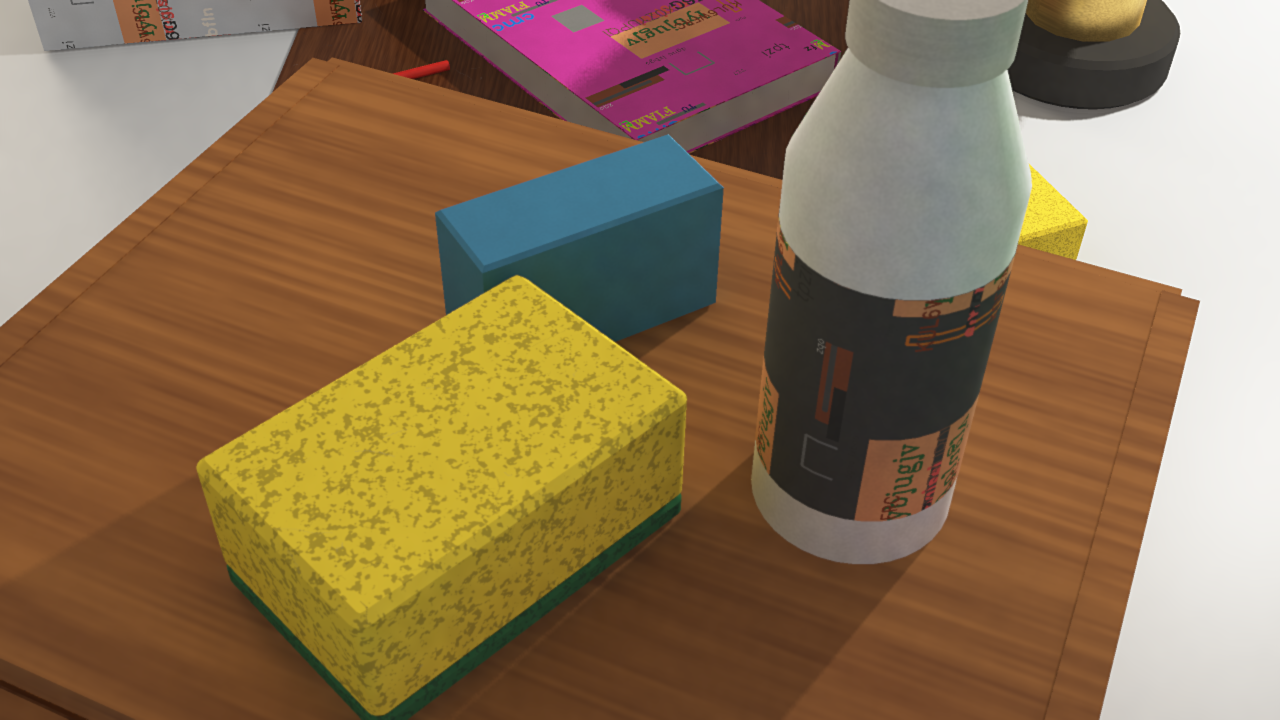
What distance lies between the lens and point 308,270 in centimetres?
38.5

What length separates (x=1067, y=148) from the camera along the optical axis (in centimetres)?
85.3

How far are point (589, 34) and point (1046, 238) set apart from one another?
320 mm

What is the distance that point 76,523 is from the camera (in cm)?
32.0

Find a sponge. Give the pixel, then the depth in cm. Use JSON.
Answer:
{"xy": [447, 494], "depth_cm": 27.6}

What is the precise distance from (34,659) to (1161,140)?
2.455 ft

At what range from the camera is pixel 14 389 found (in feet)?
1.149

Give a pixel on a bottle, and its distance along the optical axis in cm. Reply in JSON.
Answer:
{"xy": [890, 277], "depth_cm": 25.7}

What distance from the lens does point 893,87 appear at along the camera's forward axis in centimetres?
24.2

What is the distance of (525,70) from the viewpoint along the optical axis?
34.57 inches

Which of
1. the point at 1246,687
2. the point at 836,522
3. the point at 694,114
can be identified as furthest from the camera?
the point at 694,114

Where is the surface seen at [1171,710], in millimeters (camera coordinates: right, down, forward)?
(216, 142, 570)

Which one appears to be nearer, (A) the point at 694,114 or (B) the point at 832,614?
(B) the point at 832,614

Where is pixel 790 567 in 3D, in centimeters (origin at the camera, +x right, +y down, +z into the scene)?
(3.4, 4.6, 31.4)

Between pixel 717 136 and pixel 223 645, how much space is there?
604 millimetres

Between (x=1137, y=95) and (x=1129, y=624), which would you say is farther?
(x=1137, y=95)

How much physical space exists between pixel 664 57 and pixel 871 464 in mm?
614

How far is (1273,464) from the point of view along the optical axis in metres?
0.668

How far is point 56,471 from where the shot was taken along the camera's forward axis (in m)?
0.331
